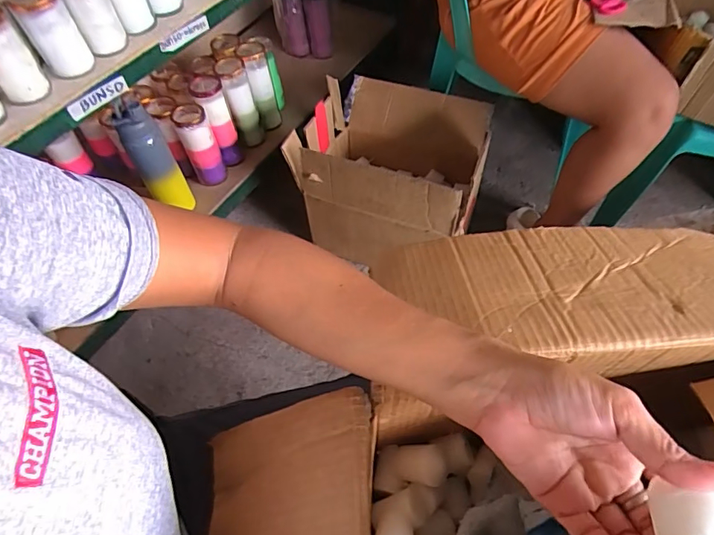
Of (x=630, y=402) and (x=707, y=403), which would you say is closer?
(x=630, y=402)

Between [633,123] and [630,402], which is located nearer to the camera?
[630,402]

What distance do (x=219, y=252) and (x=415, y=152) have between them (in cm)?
93.9

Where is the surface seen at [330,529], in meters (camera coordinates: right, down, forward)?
(-0.016, 0.161, 0.292)

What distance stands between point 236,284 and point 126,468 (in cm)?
13.7

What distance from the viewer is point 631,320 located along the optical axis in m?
0.352

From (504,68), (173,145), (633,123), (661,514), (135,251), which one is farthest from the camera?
(173,145)

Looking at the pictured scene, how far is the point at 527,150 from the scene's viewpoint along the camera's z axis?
1520 mm

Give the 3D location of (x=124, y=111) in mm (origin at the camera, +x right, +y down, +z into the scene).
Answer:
(-462, -311, 954)

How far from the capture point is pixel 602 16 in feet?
2.761

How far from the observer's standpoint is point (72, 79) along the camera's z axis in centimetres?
76.1

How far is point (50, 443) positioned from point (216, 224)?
0.177 metres

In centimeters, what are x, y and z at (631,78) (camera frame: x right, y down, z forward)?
(49.1, -33.8, 80.9)

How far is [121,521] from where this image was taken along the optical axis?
0.786 ft

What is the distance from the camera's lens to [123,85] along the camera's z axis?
0.806 meters

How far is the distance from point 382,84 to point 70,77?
2.296ft

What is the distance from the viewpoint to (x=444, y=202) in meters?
0.939

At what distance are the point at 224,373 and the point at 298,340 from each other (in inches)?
32.99

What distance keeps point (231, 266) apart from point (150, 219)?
68 millimetres

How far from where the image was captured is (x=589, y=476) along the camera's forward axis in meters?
0.271

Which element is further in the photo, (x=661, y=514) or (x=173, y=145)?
(x=173, y=145)

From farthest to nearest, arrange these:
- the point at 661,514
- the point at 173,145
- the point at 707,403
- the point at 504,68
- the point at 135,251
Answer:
the point at 173,145, the point at 504,68, the point at 707,403, the point at 135,251, the point at 661,514

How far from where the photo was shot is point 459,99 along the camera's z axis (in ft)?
3.763
